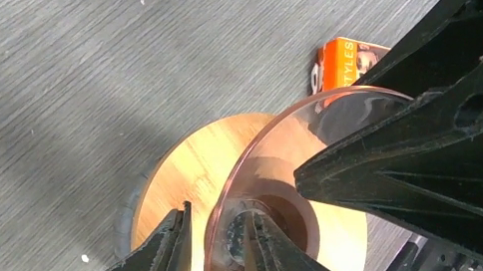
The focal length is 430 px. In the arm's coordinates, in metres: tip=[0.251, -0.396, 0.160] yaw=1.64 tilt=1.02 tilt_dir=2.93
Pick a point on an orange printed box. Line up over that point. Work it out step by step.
Orange printed box: pixel (347, 56)
Going straight down, the gripper lands at: (128, 212)
Error right in the picture ≈ 0.161 m
Error up in the picture ≈ 0.121 m
Picture right, in the arm's axes = (cos(yaw), sin(yaw)) = (cos(1.64), sin(1.64)) = (-0.069, 0.998)
Picture up, in the arm's axes = (-sin(yaw), cos(yaw)) = (-0.998, -0.069)
Move = error right × picture right + error up × picture up = 0.161 × (-0.069, 0.998) + 0.121 × (-0.998, -0.069) = (-0.132, 0.152) m
New position = tip + move = (0.251, -0.396) + (-0.132, 0.152) = (0.119, -0.244) m
Length of the move = √((-0.132)² + 0.152²) = 0.201 m
Lined up to begin with (within 0.02 m)? 0.201 ≥ 0.02, so no
